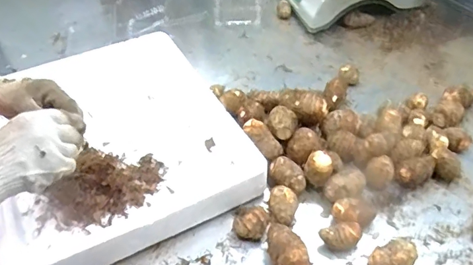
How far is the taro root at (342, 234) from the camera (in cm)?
62.6
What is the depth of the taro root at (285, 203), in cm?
66.6
